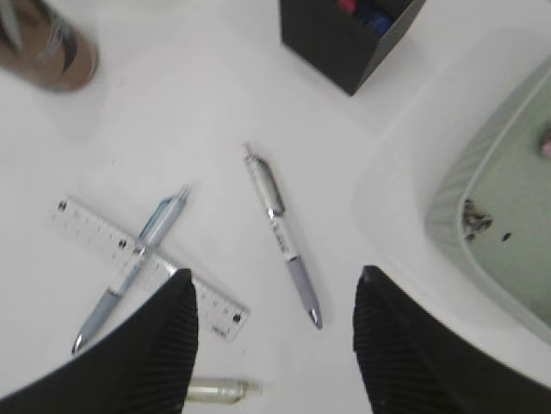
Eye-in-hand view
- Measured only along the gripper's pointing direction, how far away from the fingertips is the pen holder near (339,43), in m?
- Roughly 0.175 m ahead of the tips.
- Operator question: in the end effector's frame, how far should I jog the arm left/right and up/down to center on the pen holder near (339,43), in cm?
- Shift 4.5 cm to the right and 4.7 cm up.
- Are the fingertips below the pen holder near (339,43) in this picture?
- Yes.
